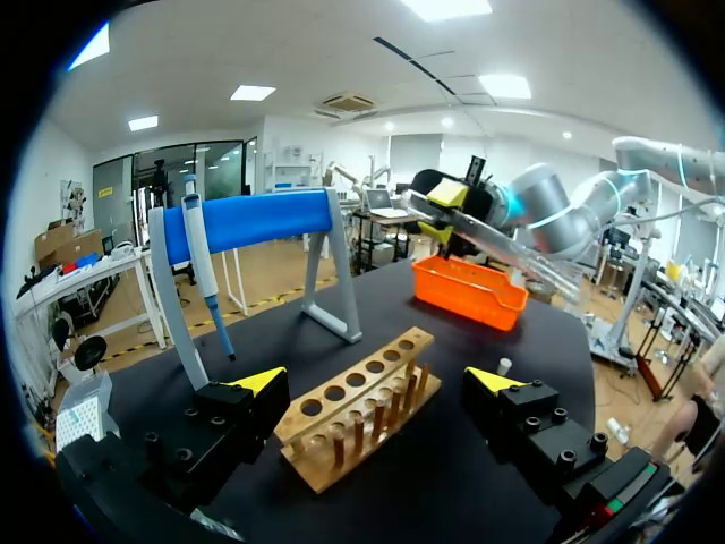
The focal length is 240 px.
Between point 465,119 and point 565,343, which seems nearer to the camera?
point 565,343

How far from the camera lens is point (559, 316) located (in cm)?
55.6

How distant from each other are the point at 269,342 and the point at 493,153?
17.840 ft

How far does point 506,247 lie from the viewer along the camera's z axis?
182 millimetres

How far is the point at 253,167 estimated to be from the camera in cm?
463.1

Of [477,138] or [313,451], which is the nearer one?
[313,451]

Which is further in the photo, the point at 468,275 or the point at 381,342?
the point at 468,275

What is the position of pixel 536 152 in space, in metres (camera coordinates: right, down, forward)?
(3.252, -2.650, 3.494)

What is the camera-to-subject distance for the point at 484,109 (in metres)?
2.72

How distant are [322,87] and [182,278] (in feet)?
10.96

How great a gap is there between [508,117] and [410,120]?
205.4 centimetres

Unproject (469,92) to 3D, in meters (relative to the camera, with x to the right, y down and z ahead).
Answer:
(1.345, -2.720, 2.406)

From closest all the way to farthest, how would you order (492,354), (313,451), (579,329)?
1. (313,451)
2. (492,354)
3. (579,329)

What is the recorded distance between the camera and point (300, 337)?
1.455 feet

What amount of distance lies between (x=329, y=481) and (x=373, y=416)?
108 mm

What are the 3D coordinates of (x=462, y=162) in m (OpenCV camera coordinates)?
(1.984, -2.737, 4.681)

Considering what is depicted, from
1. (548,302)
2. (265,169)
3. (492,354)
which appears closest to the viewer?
(492,354)

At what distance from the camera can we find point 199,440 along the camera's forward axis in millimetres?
44

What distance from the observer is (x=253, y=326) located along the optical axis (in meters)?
0.46

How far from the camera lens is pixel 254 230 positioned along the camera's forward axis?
11.34 inches

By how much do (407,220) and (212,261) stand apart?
9.535 ft

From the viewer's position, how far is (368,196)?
89.78 inches

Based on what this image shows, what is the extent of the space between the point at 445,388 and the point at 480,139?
553.7 centimetres
